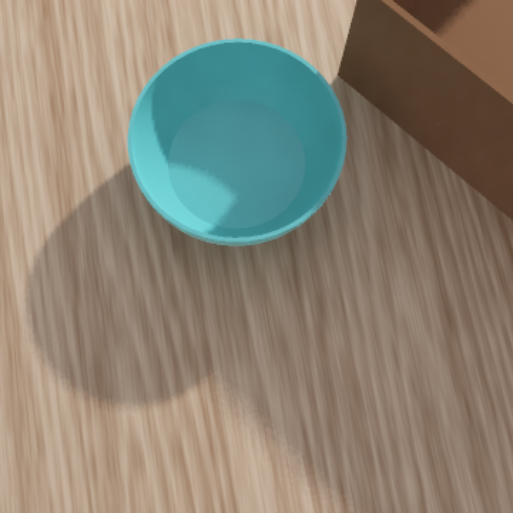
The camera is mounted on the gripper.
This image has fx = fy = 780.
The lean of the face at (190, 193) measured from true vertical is 90 degrees.
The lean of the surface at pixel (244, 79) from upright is 33 degrees.
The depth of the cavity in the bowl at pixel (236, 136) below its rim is 3.0 centimetres.
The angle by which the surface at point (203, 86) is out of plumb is 33 degrees.
